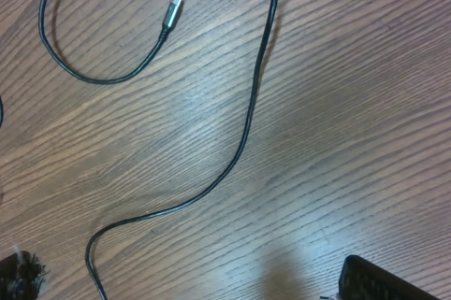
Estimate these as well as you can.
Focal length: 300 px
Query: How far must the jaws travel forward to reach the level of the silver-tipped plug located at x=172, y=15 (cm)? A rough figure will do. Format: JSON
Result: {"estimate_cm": 25}
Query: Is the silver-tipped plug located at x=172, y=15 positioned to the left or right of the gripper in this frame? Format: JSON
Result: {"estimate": "left"}
